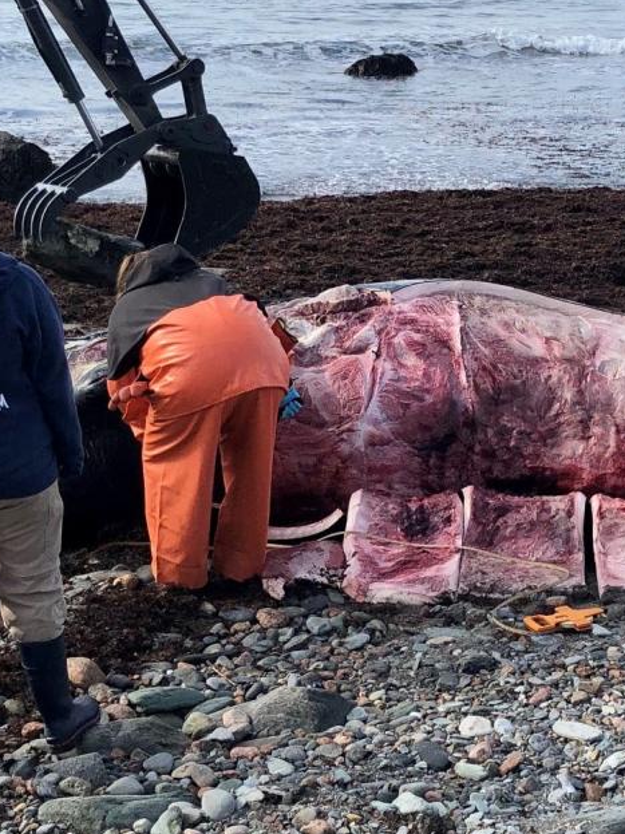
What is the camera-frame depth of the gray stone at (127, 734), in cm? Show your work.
Edges: (79, 746), (187, 740)
Actual size across the line of sight ≈ 40.8 cm
Apparent size = √((187 − 79)² + (746 − 740)²) = 108 px
Focal length ≈ 1590 px
Distance from the camera = focal length × actual size / apparent size = 1590 × 40.8 / 108 = 600.7 cm
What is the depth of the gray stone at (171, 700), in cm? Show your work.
Edges: (127, 701), (205, 699)
Actual size across the line of sight ≈ 31.0 cm
Apparent size = √((205 − 127)² + (701 − 699)²) = 78 px
Distance from the camera = focal length × actual size / apparent size = 1590 × 31.0 / 78 = 631.9 cm
